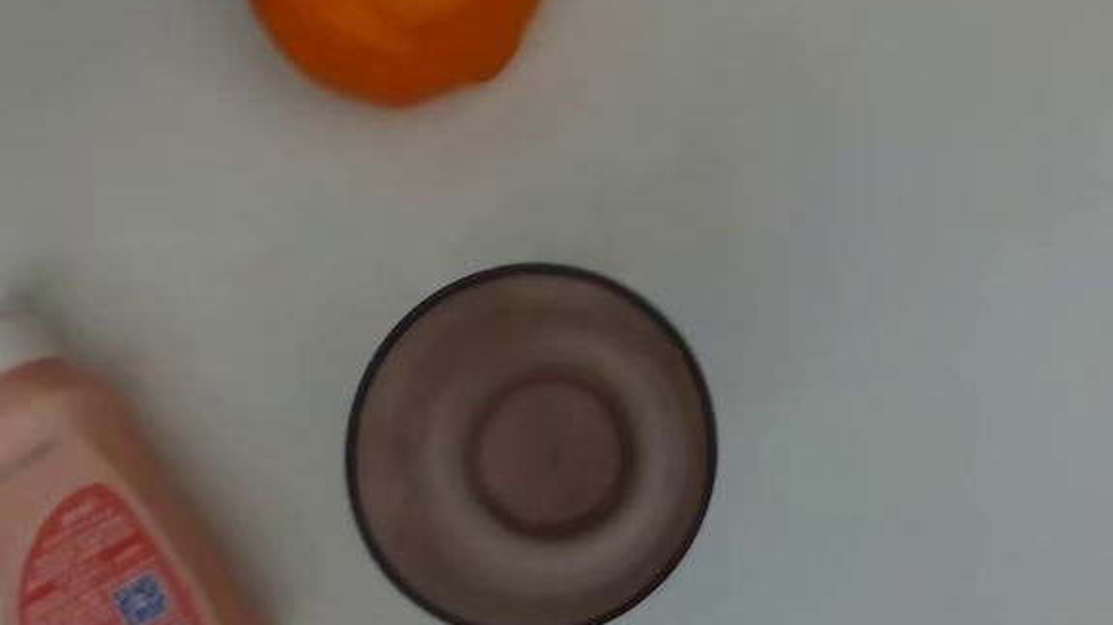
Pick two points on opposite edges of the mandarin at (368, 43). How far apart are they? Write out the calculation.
Actual size ~ 6.0 cm
Endpoints: (273, 43), (521, 43)
Size in pixels = 521 - 273 = 248 px
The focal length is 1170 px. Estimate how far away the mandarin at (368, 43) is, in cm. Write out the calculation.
Depth = focal length * actual size / size in pixels = 1170 * 6.0 / 248 = 28.3 cm
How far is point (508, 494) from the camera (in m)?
0.320
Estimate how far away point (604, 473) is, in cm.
31.5
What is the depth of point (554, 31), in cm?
31.8
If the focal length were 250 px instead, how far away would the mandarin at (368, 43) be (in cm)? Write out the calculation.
Depth = focal length * actual size / size in pixels = 250 * 6.0 / 248 = 6.0 cm
